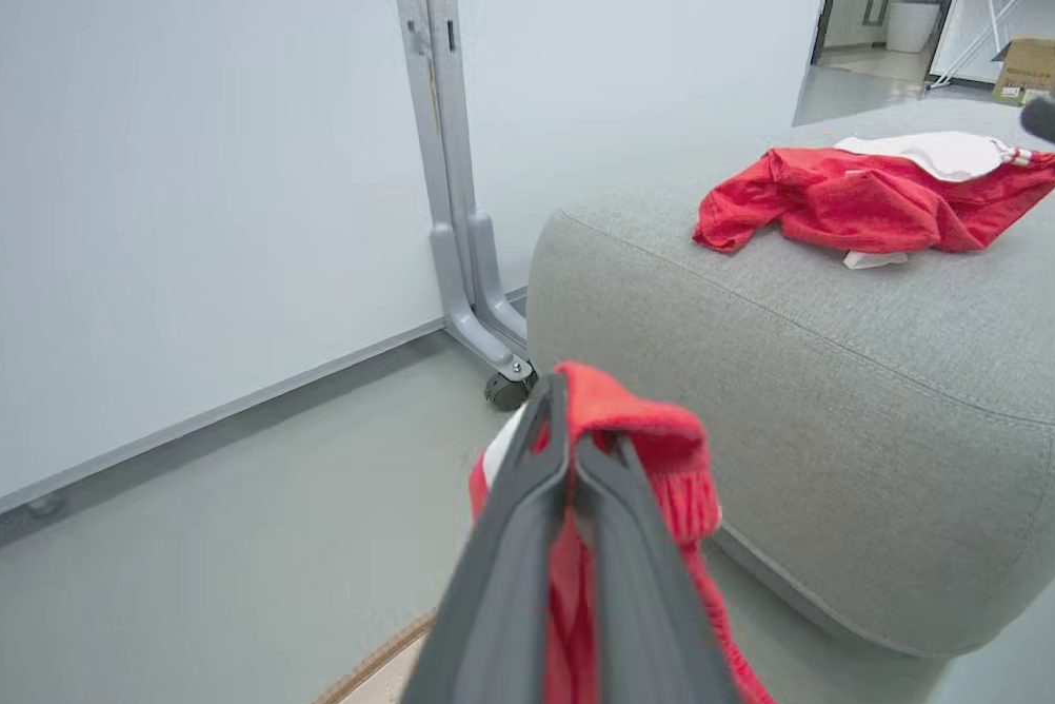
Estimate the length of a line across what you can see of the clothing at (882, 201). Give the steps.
Real size ≈ 27.1 cm
Opposite edges: (704, 199), (1036, 203)
Size in the image = √((1036 − 704)² + (203 − 199)²) = 332 px
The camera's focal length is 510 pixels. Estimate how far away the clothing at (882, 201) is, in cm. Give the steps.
Distance = focal length × real size ÷ size in the image = 510 × 27.1 ÷ 332 = 41.6 cm
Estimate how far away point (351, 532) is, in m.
0.654
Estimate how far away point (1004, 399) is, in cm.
32.9
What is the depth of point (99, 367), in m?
0.600
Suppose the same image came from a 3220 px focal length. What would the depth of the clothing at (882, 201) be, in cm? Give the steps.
Distance = focal length × real size ÷ size in the image = 3220 × 27.1 ÷ 332 = 262.8 cm
